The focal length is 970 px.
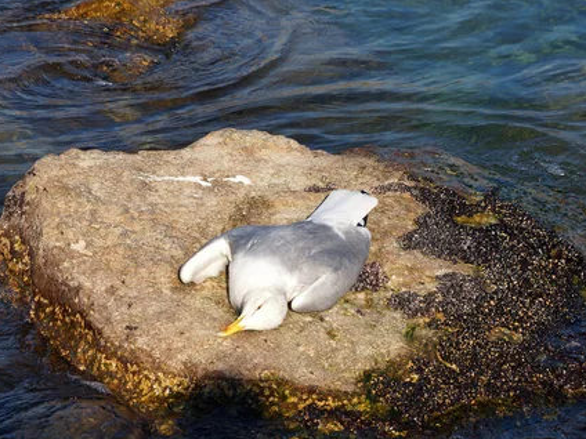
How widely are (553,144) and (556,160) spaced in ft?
1.03

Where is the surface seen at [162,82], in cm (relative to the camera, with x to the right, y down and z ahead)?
(-135, -142, 1003)

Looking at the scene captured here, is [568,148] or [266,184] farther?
[568,148]

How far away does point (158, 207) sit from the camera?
6380 millimetres

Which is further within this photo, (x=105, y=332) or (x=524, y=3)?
(x=524, y=3)

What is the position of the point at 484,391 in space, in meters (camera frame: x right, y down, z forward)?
(1.06, 0.95, 5.42)

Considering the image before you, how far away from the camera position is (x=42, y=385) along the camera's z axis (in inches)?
220

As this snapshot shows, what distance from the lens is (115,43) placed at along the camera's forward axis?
1063 cm

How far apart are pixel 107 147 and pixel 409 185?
10.2 ft

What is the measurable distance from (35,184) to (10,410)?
1.63 m

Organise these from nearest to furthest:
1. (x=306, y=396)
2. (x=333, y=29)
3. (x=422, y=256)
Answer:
(x=306, y=396), (x=422, y=256), (x=333, y=29)

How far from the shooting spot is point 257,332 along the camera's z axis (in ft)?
17.9

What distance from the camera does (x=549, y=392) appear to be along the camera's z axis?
5495 millimetres

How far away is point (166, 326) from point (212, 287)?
1.48ft

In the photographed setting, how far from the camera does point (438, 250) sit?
6.29 metres

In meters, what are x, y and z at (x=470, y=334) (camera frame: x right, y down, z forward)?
(1.03, 0.67, 5.66)

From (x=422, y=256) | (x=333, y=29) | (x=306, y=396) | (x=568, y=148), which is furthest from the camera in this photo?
(x=333, y=29)

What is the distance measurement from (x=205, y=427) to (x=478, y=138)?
4.80 m

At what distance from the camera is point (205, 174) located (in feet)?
22.4

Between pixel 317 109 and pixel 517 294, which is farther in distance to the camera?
pixel 317 109

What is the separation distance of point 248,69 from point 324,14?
201 cm

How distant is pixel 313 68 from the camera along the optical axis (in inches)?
414

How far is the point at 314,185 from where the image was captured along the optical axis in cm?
689
